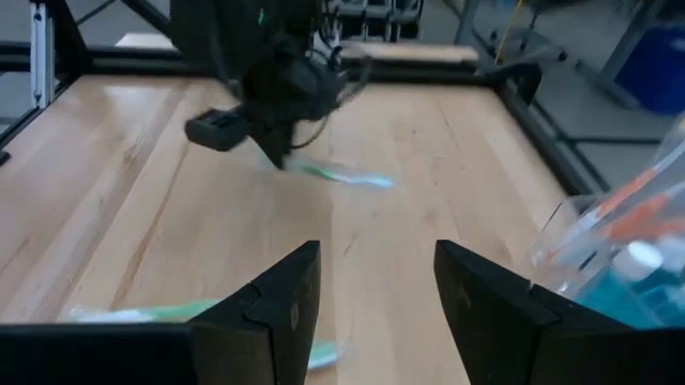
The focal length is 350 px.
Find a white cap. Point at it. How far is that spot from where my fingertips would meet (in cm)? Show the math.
Where the fingertips would meet: pixel (377, 253), depth: about 10.9 cm
White cap: pixel (638, 260), depth: about 25.1 cm
Forward = object depth - fingertip depth = 25.1 - 10.9 = 14.2 cm
Right of the fingertips: about 20.5 cm
Down from the fingertips: about 3.0 cm
Distance = sqrt(forward^2 + right^2 + down^2) = sqrt(14.2^2 + 20.5^2 + 3.0^2) = 25.1 cm
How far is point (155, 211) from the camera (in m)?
0.38
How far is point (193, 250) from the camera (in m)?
0.34
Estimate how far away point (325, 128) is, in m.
0.51
